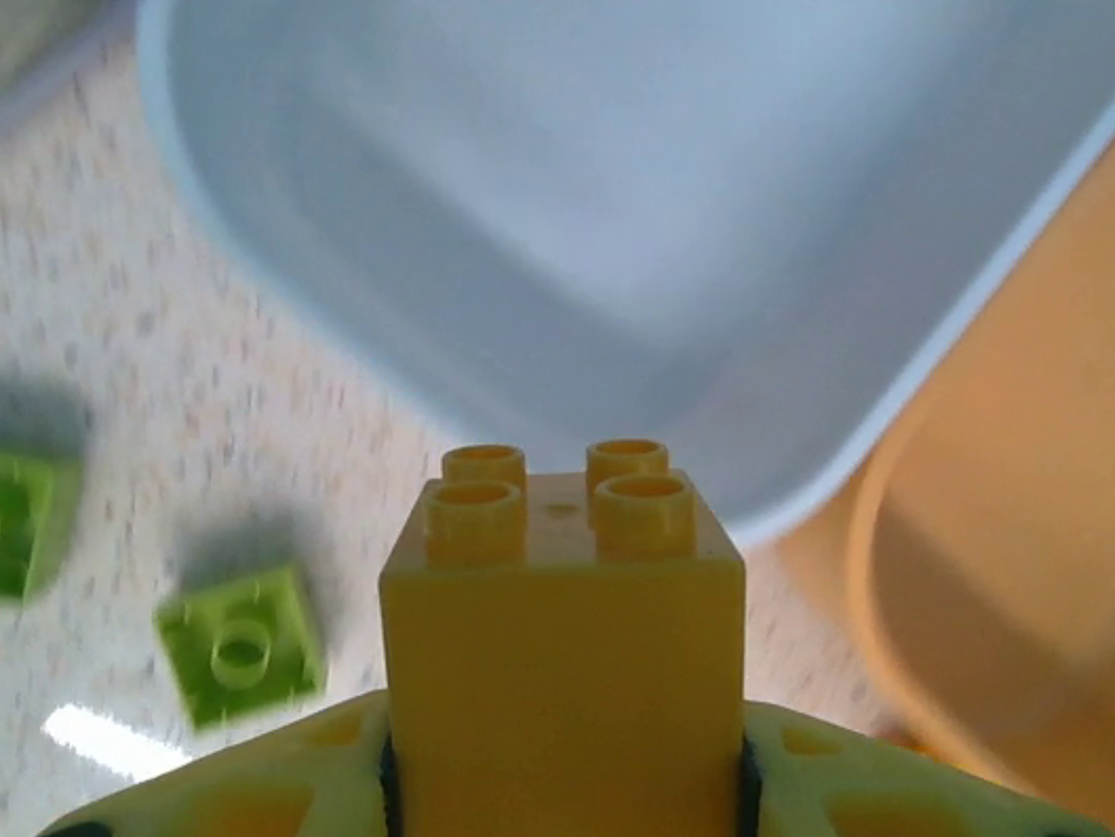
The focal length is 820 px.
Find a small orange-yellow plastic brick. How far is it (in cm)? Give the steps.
Pixel: (563, 652)
Edges: (390, 700), (742, 686)
Size in pixels = sqrt((742 - 390)**2 + (700 - 686)**2) = 352 px
Actual size ~ 3.3 cm
Distance from the camera = focal length * actual size / size in pixels = 820 * 3.3 / 352 = 7.7 cm
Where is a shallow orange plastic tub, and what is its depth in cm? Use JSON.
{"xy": [1044, 633], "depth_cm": 26.7}
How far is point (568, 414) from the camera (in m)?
0.223
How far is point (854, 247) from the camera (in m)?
0.223
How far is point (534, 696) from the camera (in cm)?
7.6
